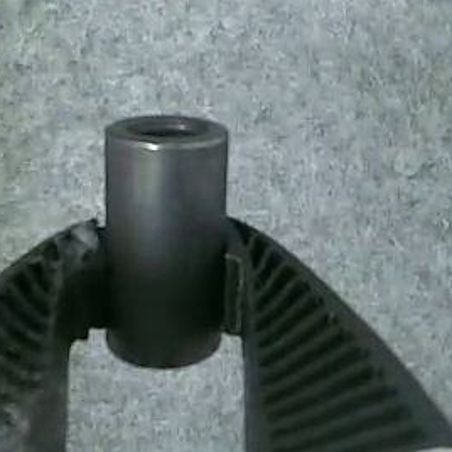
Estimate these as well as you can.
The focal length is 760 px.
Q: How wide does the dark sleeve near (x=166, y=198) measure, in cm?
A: 2.0 cm
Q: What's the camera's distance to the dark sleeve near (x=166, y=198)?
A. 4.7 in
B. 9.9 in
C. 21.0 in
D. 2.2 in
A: A. 4.7 in
